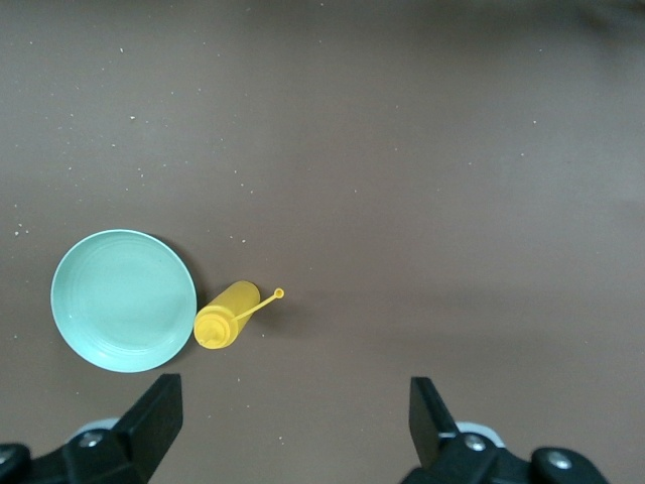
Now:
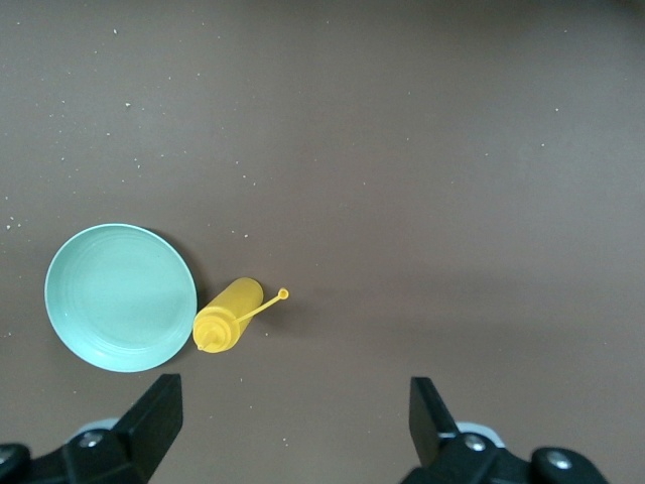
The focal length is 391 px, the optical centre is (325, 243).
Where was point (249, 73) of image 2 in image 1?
[247, 88]
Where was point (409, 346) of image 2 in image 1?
[400, 346]
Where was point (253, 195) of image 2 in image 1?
[250, 202]
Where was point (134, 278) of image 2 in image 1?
[136, 282]
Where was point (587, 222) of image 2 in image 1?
[565, 226]
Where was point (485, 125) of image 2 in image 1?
[468, 136]
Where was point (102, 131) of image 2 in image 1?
[107, 142]
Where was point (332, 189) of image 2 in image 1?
[325, 196]
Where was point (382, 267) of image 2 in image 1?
[373, 270]
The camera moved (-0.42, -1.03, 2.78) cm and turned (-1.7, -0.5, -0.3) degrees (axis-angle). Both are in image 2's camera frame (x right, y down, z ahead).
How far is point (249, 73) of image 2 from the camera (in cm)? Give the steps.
In image 1: (247, 88)
Lens distortion: small
Corrected for the turn = (247, 88) rotated by (1.7, 0.5, 0.3) degrees = (250, 74)
Disparity in x = 250 − 249 = 1 px, too small to triangulate
Depth ≈ 48.8 cm
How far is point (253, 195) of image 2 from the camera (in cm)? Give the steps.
In image 1: (250, 202)
Lens distortion: small
Corrected for the turn = (250, 202) rotated by (1.7, 0.5, 0.3) degrees = (254, 190)
Disparity in y = 190 − 195 = -5 px, too small to triangulate
Depth ≈ 50.7 cm
